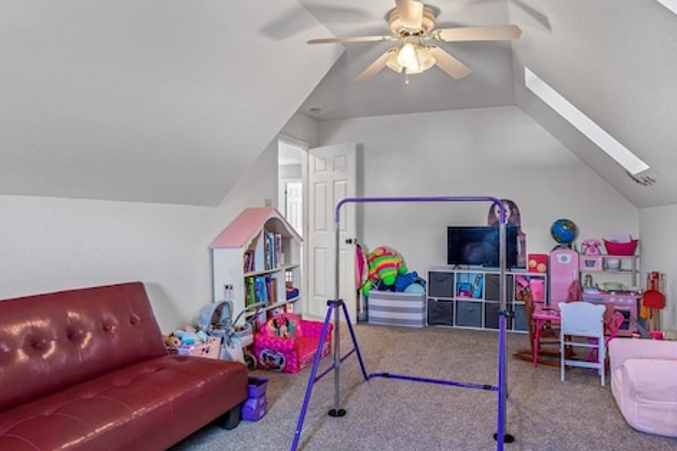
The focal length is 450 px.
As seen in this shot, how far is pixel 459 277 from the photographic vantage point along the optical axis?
5.27 metres

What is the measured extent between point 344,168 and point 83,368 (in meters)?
3.79

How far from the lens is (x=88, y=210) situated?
115 inches

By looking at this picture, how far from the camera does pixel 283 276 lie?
4.45 metres

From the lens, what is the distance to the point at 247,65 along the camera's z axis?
286cm

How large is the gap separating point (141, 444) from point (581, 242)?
4.79 meters

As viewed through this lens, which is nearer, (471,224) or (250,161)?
(250,161)

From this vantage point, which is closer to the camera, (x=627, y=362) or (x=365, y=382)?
(x=627, y=362)

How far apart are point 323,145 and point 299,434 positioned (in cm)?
440

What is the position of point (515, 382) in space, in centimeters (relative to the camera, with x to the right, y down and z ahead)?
(138, 123, 341)

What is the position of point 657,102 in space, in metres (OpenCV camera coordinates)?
(1.60, -0.61, 2.23)

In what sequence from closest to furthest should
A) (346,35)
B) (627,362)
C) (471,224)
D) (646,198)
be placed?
(627,362) < (346,35) < (646,198) < (471,224)

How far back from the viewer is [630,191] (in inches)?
172

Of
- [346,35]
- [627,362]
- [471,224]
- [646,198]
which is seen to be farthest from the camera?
[471,224]

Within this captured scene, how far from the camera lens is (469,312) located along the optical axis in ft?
16.9

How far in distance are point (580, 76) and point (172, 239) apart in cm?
305

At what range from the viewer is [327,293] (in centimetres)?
570

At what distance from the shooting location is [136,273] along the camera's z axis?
10.6 feet

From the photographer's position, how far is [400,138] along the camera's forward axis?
230 inches

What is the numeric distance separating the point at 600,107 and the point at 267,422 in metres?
2.92

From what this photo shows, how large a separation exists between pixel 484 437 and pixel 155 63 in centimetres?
275

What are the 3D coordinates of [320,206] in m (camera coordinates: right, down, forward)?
(-0.22, -0.24, 5.78)

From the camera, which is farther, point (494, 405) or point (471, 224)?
point (471, 224)
